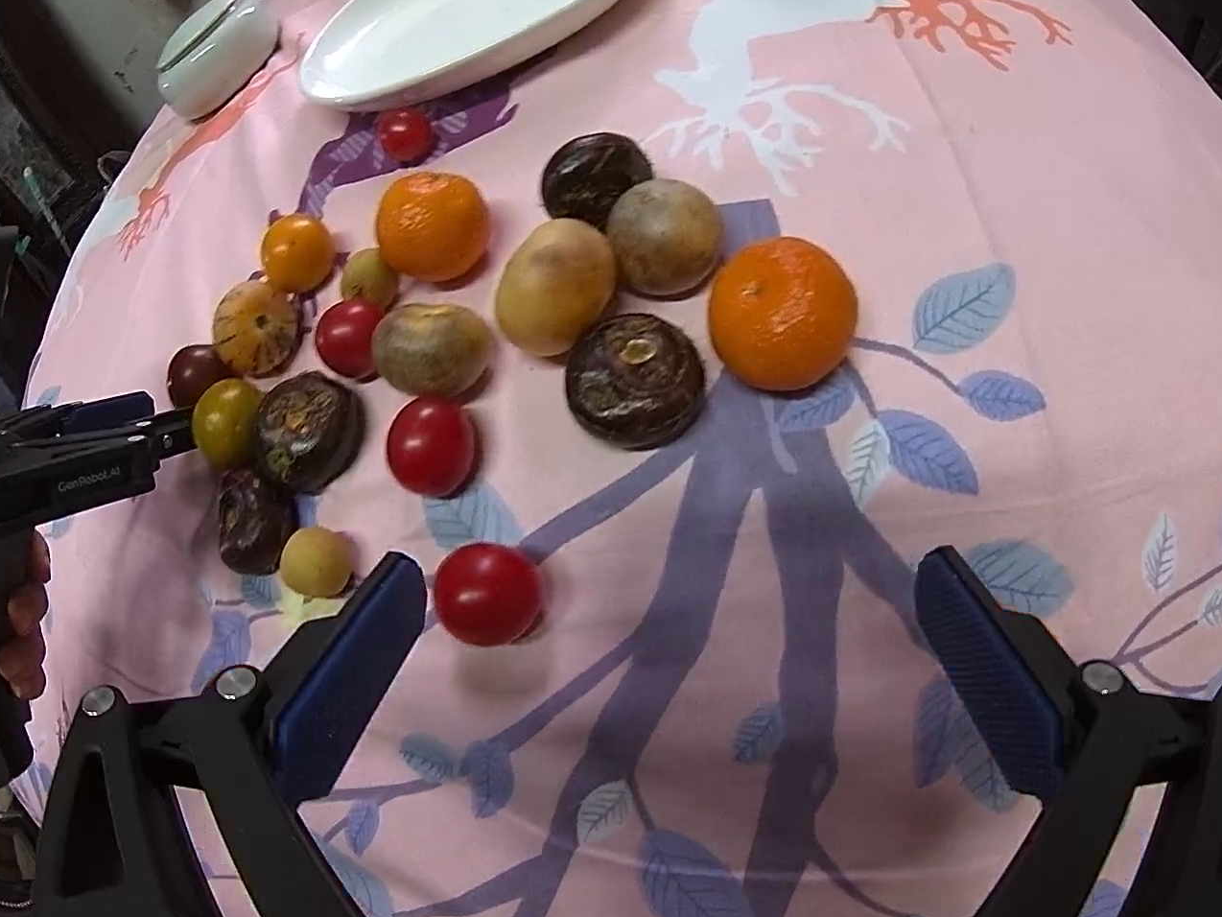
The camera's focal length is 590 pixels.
From the camera's angle, does the orange @ x=784, y=303 head right if it's pushed at the tomato @ x=485, y=584?
Answer: no
Of the tomato @ x=485, y=584 and the orange @ x=784, y=303, how many sit further left in the photo than the orange @ x=784, y=303: one or none?
Answer: one
